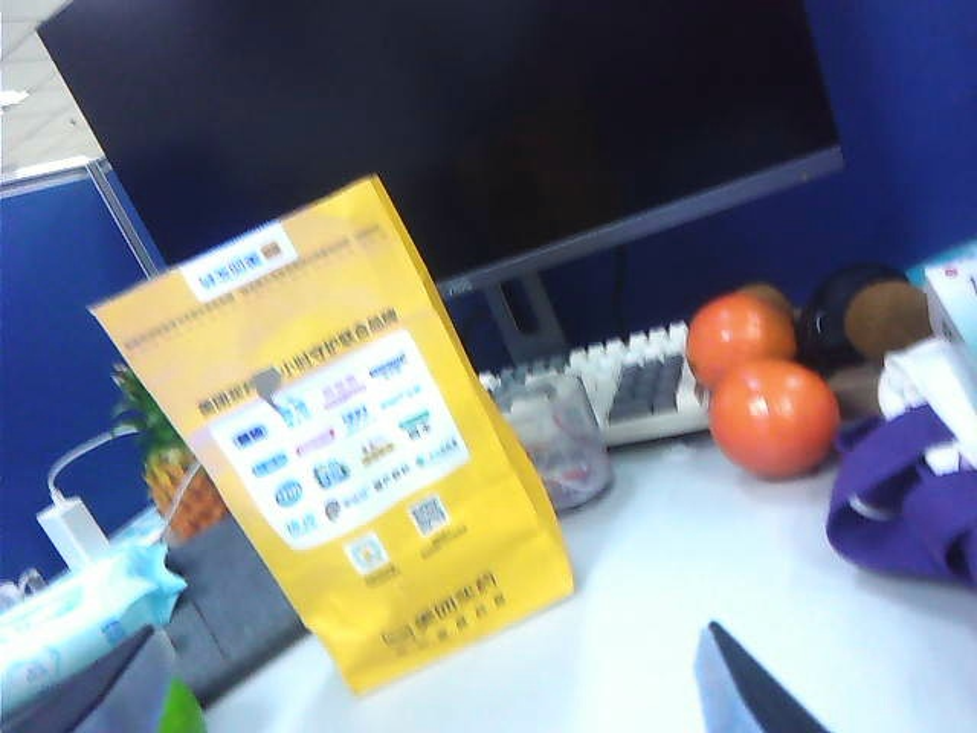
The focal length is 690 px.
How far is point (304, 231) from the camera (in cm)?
35.1
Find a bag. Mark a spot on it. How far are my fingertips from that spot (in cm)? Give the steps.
Where the fingertips would meet: at (432, 634), depth ≈ 9.6 cm
Bag: at (299, 355), depth ≈ 36.5 cm
Ahead = object depth − fingertip depth = 36.5 − 9.6 = 26.9 cm
Right of the fingertips ≈ -9.5 cm
Down from the fingertips ≈ -4.2 cm
Distance = √(ahead² + right² + down²) = √(26.9² + (-9.5)² + (-4.2)²) = 28.8 cm
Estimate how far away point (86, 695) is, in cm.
8.2
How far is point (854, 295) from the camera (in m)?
0.487
